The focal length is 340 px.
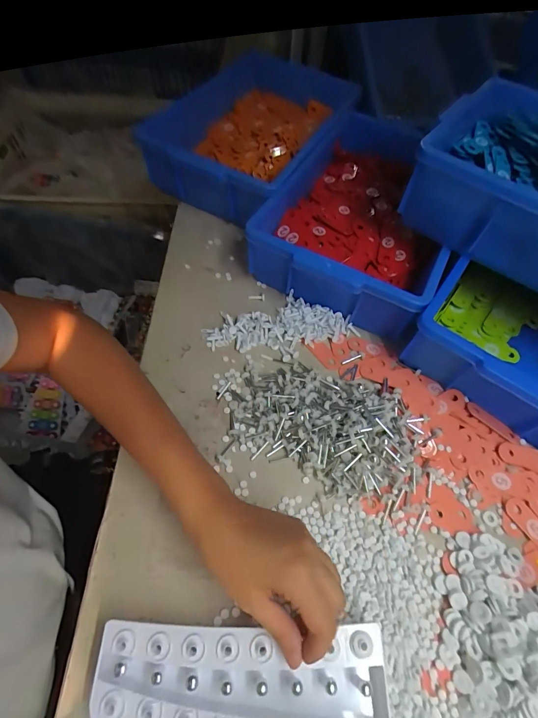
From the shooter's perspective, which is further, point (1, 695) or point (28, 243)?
point (28, 243)

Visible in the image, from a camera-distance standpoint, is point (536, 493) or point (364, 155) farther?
point (364, 155)

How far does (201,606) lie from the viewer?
1.031ft

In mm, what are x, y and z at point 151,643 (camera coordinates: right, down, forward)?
(-93, 226, 272)

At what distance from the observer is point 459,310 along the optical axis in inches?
18.56

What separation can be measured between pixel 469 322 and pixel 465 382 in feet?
0.379

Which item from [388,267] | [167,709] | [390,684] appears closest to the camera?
[167,709]

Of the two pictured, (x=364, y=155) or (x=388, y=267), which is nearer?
(x=388, y=267)

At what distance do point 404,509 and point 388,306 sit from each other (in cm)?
22.6

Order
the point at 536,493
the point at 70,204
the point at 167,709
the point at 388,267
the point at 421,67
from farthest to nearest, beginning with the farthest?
the point at 70,204 → the point at 421,67 → the point at 388,267 → the point at 536,493 → the point at 167,709

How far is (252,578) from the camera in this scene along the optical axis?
0.255 meters

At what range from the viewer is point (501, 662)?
0.932ft

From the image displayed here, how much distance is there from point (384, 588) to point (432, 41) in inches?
39.84

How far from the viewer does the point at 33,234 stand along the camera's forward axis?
3.053 ft

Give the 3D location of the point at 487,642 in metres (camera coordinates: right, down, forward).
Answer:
(0.191, 0.247, 0.300)

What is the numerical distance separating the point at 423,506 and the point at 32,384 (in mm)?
1033

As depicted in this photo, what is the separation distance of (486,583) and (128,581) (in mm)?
334

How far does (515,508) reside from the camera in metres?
0.369

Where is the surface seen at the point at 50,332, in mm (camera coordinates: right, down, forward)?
(-210, -25, 331)

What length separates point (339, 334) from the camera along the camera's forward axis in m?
0.469

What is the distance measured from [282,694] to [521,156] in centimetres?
64.4

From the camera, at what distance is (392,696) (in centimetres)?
29.0

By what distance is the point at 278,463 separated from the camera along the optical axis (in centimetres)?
38.3
